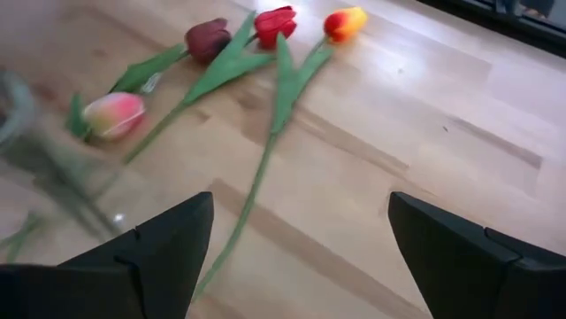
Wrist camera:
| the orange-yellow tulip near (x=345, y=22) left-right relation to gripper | right |
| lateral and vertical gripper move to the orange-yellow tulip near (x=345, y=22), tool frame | 2 in right / 3 in up |
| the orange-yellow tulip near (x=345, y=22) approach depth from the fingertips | 9 in |
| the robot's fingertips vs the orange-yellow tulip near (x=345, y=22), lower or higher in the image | lower |
